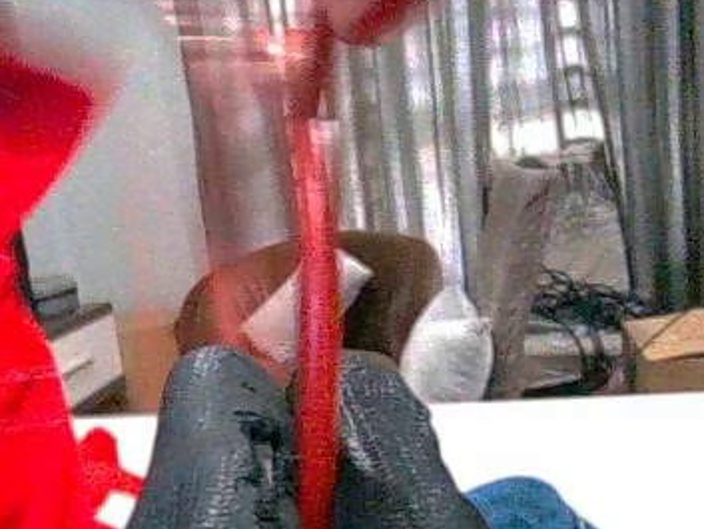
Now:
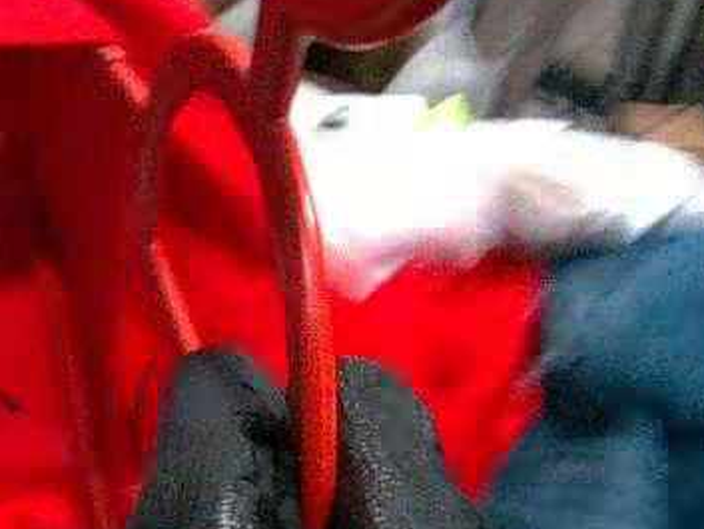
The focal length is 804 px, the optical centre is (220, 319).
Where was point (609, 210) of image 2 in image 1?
out of view
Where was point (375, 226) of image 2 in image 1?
out of view
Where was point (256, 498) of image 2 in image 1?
on the gripper
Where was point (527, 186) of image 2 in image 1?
hidden
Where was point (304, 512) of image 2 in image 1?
on the gripper
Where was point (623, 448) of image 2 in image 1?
out of view
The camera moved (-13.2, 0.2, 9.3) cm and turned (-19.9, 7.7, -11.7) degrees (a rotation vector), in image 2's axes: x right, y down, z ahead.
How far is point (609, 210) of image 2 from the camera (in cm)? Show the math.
Same point in image 1: out of view, so can't triangulate
Depth by eye ≈ 23.2 cm
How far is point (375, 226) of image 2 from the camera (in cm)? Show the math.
Same point in image 1: out of view, so can't triangulate
Depth by eye ≈ 23.0 cm
